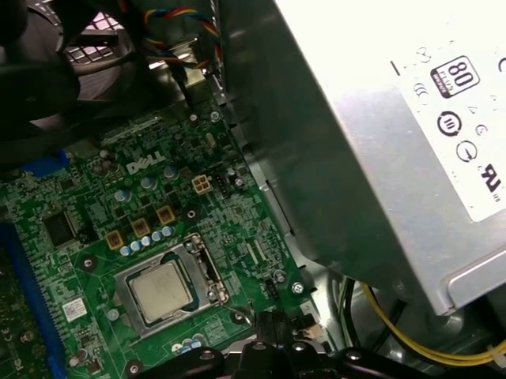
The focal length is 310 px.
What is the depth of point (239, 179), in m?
0.21
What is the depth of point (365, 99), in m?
0.08
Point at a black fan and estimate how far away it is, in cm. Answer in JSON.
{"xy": [48, 114], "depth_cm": 13.4}
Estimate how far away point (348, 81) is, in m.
0.08
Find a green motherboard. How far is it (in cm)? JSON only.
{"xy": [155, 248], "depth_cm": 20.9}
